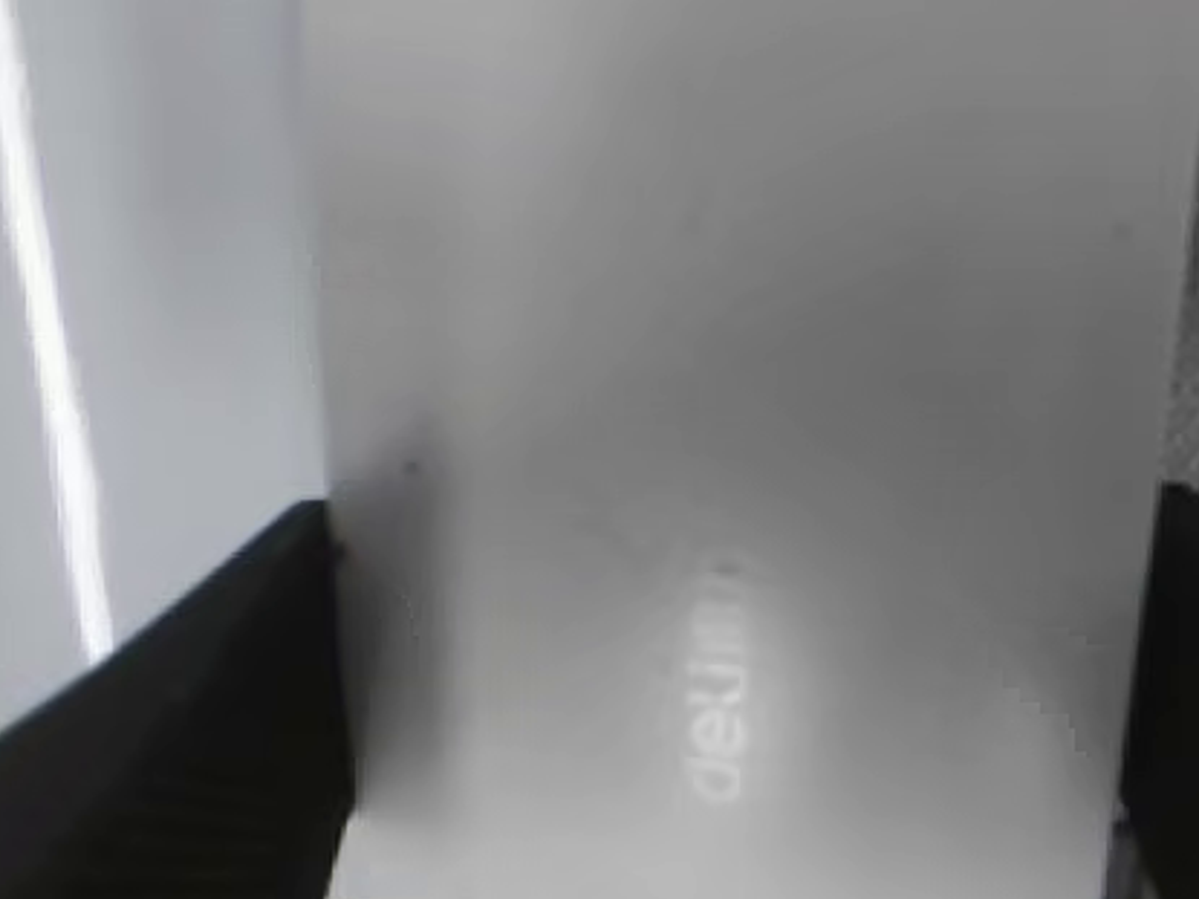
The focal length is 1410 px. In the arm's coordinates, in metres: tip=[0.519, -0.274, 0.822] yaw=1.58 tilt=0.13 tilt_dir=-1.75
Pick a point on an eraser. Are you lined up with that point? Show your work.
Eraser: at (743, 371)
Going straight down, the gripper lands at: (732, 586)
Offset right in the image ≈ 0.002 m
Offset up in the image ≈ 0.027 m
Image right, in the arm's axes = (cos(yaw), sin(yaw)) = (cos(1.58), sin(1.58)) = (-0.009, 1.000)
Image up, in the arm's axes = (-sin(yaw), cos(yaw)) = (-1.000, -0.009)
Move = offset right * image right + offset up * image up = 0.002 * (-0.009, 1.000) + 0.027 * (-1.000, -0.009) = (-0.027, 0.002) m
Target = tip + move = (0.519, -0.274) + (-0.027, 0.002) = (0.492, -0.272) m
Length of the move = sqrt((-0.027)^2 + 0.002^2) = 0.027 m
Lined up (within 0.02 m)? 0.027 >= 0.02, so no
